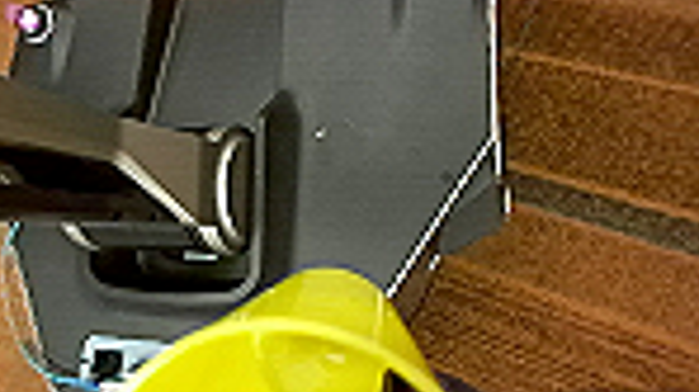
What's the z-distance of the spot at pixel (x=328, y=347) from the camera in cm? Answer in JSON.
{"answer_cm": 13.7}
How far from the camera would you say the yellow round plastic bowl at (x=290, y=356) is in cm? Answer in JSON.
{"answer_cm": 14.1}
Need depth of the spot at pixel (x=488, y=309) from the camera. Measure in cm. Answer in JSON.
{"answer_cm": 66.5}
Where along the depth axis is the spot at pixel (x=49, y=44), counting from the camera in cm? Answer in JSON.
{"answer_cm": 58.2}
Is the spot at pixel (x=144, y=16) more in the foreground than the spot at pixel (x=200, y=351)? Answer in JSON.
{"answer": false}
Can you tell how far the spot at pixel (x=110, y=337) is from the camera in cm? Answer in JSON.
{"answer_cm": 48.7}
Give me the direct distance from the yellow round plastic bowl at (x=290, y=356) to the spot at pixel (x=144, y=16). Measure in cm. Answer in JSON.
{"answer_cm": 55.3}
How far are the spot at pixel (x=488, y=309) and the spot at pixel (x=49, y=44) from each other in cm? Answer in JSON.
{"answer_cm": 73.9}
